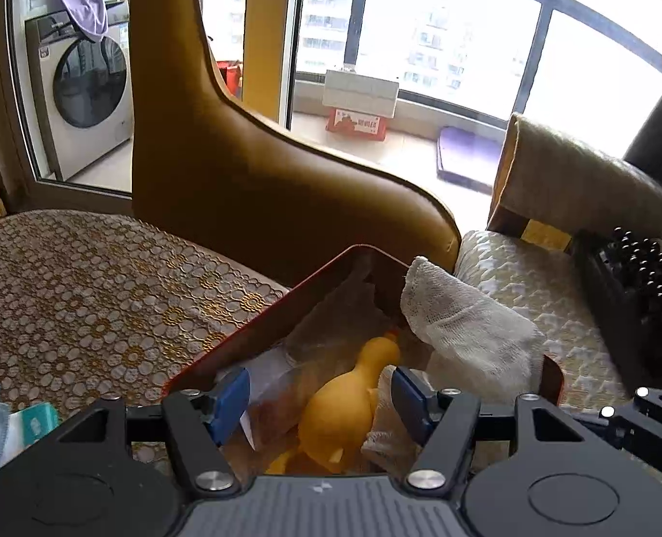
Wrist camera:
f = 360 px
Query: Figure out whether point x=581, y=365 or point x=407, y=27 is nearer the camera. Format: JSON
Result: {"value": "point x=581, y=365"}
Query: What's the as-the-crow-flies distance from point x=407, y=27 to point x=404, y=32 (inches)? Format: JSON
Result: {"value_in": 1.4}
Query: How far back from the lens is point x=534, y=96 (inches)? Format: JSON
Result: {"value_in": 70.8}
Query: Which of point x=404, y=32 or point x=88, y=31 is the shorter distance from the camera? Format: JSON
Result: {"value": "point x=88, y=31"}
